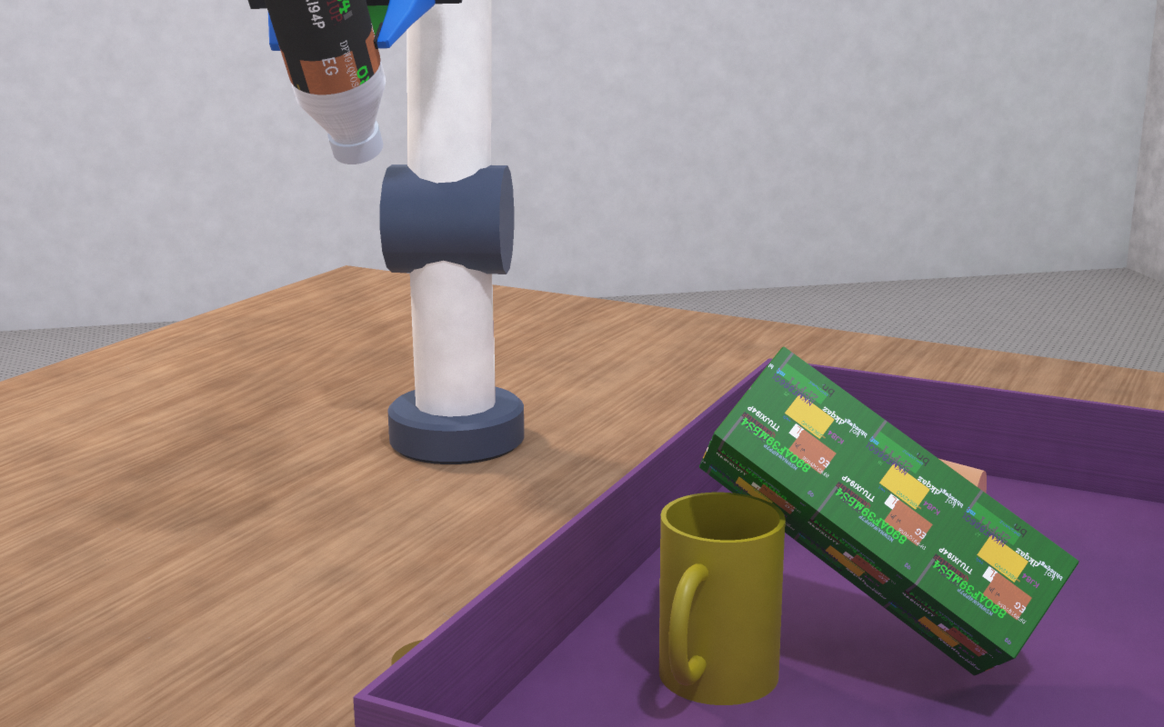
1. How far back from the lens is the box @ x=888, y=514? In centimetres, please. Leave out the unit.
76.4
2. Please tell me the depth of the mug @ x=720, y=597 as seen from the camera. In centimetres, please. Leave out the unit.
76.2
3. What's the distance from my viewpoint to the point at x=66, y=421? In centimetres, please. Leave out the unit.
125.3
